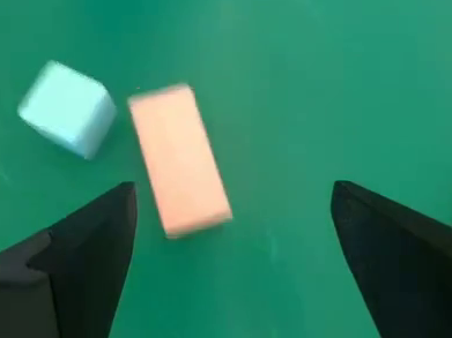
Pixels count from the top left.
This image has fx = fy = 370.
i wonder if the pale mint block near (68,107) is wider than 8cm
(a) No
(b) Yes
(a) No

Give the depth of the pale mint block near (68,107) relative to the camera.
(a) 17cm
(b) 36cm
(a) 17cm

